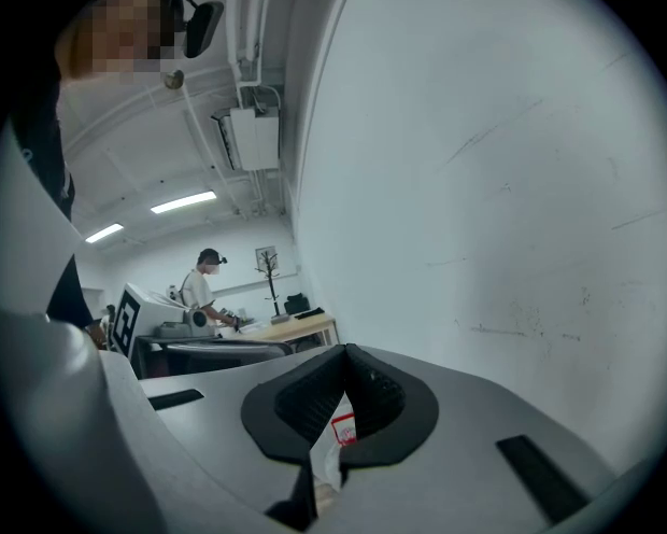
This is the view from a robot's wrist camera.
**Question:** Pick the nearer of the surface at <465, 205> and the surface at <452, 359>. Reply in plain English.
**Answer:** The surface at <465, 205> is closer to the camera.

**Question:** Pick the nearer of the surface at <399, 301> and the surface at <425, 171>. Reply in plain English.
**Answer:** The surface at <425, 171> is closer to the camera.

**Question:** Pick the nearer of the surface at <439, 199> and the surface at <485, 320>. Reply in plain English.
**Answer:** The surface at <485, 320> is closer to the camera.

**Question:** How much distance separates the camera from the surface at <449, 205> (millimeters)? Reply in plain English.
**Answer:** Close to 220 mm.

